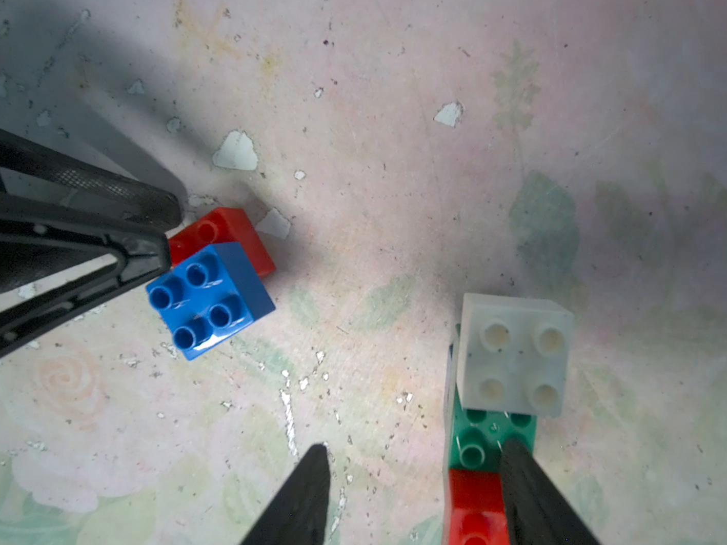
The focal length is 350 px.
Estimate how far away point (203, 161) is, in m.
0.166
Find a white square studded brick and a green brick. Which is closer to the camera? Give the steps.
White square studded brick: at (513, 349), depth ≈ 10.6 cm
Green brick: at (482, 430), depth ≈ 13.0 cm
Comparison: 10.6 < 13.0
Closer: white square studded brick
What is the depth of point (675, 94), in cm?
15.5
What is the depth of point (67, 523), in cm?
18.6
